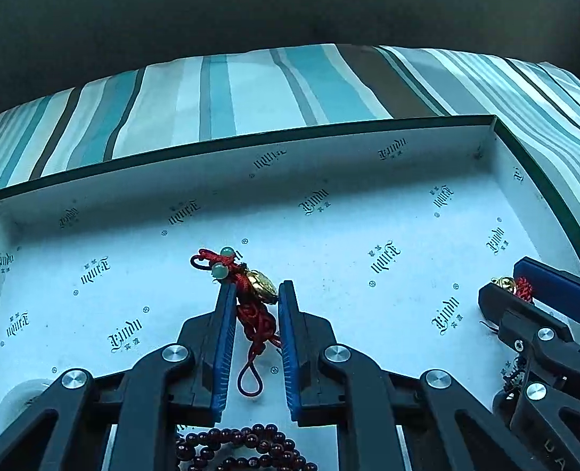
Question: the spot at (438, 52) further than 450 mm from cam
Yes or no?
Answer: no

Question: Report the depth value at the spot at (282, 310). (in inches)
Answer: about 4 in

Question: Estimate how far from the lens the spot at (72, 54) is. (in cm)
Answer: about 42 cm

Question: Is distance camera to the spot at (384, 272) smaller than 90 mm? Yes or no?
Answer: no

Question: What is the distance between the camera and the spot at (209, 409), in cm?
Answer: about 6 cm

